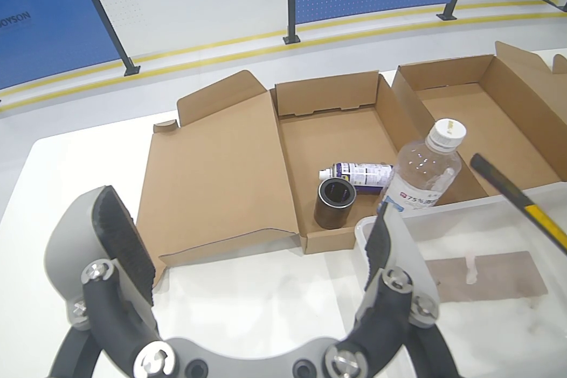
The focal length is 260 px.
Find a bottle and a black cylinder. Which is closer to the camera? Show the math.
Bottle: pixel (422, 174), depth ≈ 28.1 cm
Black cylinder: pixel (333, 206), depth ≈ 34.4 cm
Compare the depths: 28.1 < 34.4
Closer: bottle
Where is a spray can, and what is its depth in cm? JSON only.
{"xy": [358, 174], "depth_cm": 39.9}
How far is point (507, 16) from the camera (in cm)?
212.3
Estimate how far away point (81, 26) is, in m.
2.007
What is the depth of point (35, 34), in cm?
199.9
